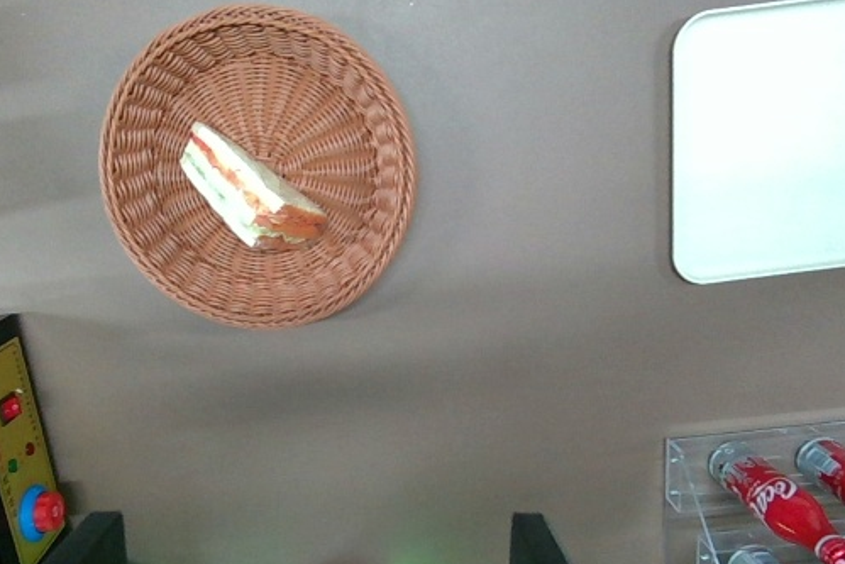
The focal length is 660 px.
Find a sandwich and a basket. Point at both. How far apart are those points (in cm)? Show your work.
Sandwich: pixel (268, 212), depth ≈ 54.5 cm
Basket: pixel (268, 75), depth ≈ 61.9 cm
Gap across the image ≈ 14.2 cm
Depth gap = 61.9 - 54.5 = 7.4 cm
Total distance = √(gap across the image² + depth gap²) = √(14.2² + 7.4²) = 16.0 cm
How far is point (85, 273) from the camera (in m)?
0.687
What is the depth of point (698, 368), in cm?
71.9
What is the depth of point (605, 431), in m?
0.740
